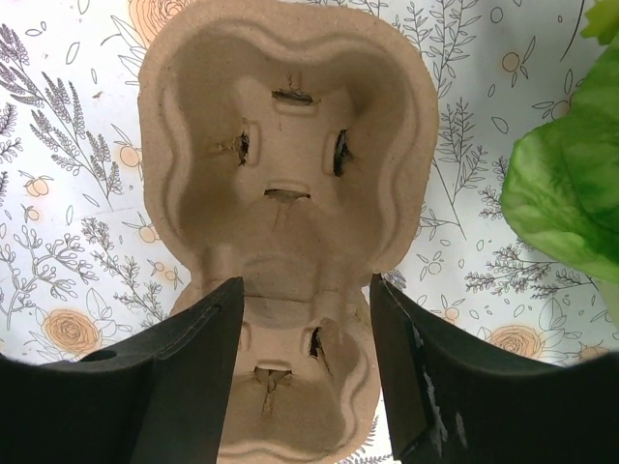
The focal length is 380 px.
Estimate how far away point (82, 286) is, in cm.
24.9
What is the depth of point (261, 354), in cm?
22.1
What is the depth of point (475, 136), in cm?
19.6
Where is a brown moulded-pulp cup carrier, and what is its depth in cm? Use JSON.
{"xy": [288, 115], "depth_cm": 16.9}
